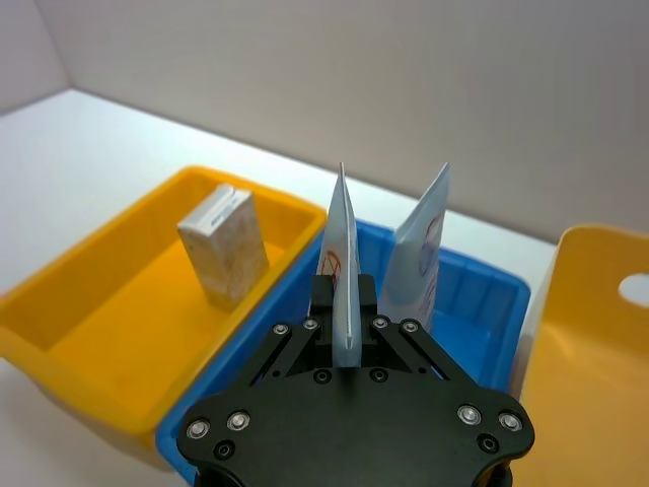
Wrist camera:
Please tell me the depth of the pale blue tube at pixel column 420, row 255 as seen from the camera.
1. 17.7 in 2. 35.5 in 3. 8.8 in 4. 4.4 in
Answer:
3
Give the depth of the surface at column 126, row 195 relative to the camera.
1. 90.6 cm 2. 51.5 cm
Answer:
2
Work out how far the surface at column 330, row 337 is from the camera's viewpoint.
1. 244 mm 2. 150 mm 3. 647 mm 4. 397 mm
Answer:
2
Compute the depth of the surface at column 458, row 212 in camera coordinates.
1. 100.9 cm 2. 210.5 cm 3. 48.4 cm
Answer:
3
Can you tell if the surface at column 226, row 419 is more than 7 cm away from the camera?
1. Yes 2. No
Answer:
1
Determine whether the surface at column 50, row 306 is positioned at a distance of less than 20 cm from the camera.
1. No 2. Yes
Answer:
1
